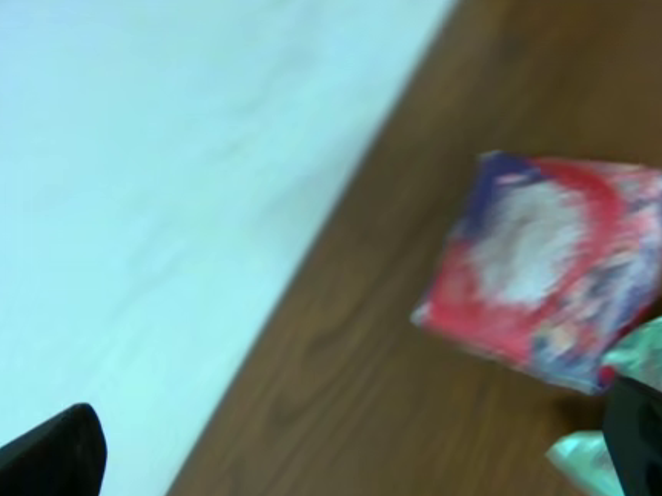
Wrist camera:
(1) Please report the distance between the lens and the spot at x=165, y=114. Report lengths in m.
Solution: 0.371 m
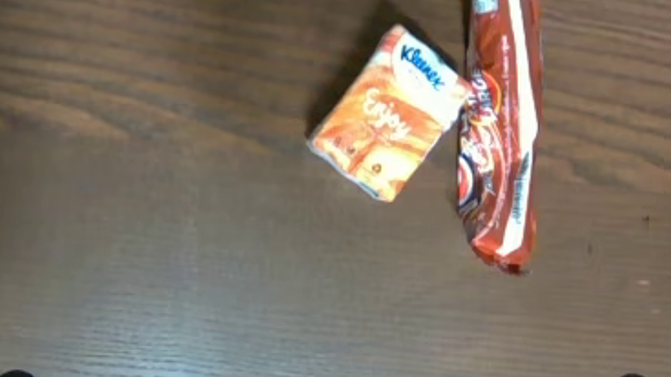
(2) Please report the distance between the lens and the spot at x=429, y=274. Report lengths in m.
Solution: 0.320 m
